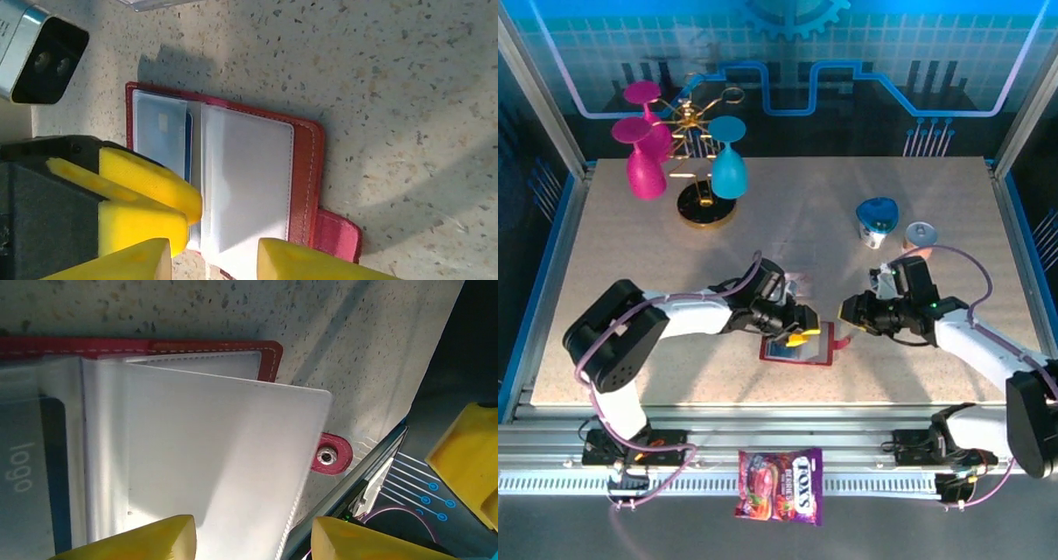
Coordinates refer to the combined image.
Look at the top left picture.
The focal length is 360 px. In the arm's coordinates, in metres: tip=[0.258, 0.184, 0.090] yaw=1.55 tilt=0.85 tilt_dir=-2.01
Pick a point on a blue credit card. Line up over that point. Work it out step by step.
Blue credit card: at (162, 133)
Going straight down, the gripper lands at: (354, 185)
Offset right in the picture ≈ -0.116 m
Offset up in the picture ≈ 0.010 m
Picture right, in the arm's axes = (cos(yaw), sin(yaw)) = (cos(1.55), sin(1.55)) = (0.021, 1.000)
Picture up, in the arm's axes = (-sin(yaw), cos(yaw)) = (-1.000, 0.021)
Move = offset right × picture right + offset up × picture up = -0.116 × (0.021, 1.000) + 0.010 × (-1.000, 0.021) = (-0.012, -0.116) m
Target = tip + move = (0.258, 0.184) + (-0.012, -0.116) = (0.246, 0.068) m
Length of the move = √((-0.012)² + (-0.116)²) = 0.117 m
Already lined up (within 0.02 m)? 0.117 ≥ 0.02, so no
